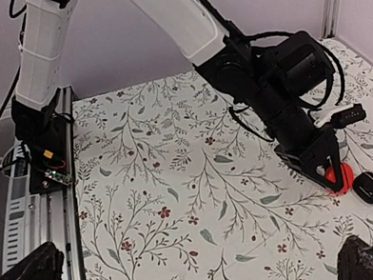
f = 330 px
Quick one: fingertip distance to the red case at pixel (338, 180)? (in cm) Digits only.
40.5
